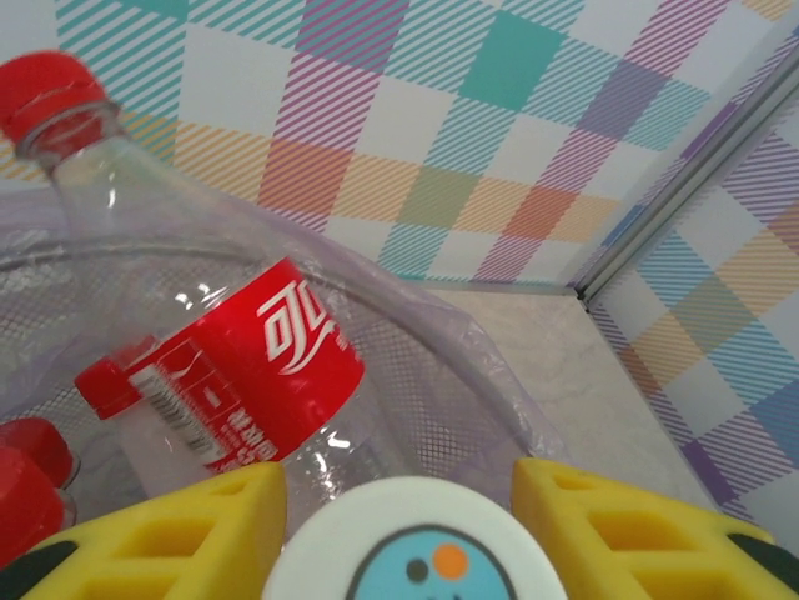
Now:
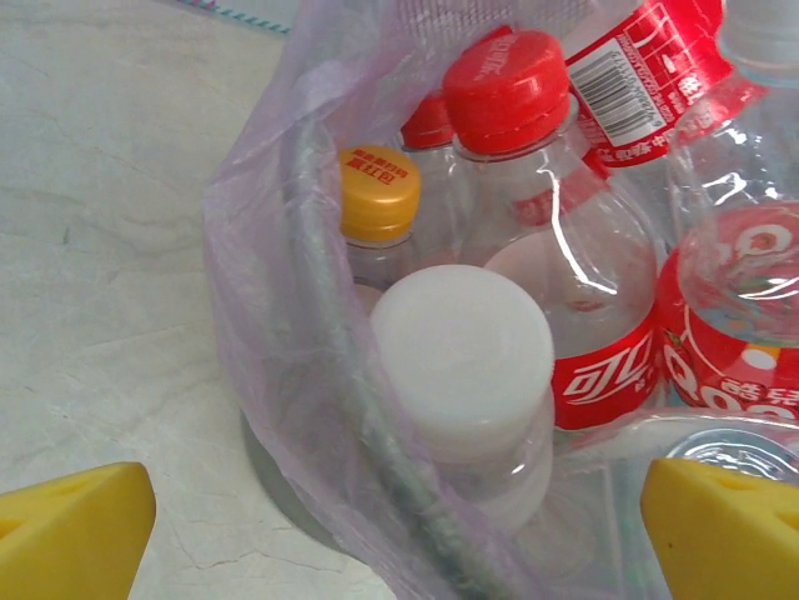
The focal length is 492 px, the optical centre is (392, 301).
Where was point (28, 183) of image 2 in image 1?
out of view
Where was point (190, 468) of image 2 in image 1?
out of view
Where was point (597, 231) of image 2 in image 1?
moved
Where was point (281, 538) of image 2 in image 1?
out of view
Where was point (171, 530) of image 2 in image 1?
out of view
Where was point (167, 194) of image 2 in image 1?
out of view
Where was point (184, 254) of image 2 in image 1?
out of view
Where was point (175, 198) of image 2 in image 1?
out of view
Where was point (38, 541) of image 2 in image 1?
on the gripper
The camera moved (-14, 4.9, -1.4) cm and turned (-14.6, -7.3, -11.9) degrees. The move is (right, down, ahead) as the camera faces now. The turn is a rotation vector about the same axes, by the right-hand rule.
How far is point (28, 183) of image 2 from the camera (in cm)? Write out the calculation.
Same point in image 1: out of view, so can't triangulate
Estimated depth ≈ 34.7 cm
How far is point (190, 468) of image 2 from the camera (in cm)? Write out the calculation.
Same point in image 1: out of view, so can't triangulate
Estimated depth ≈ 31.9 cm
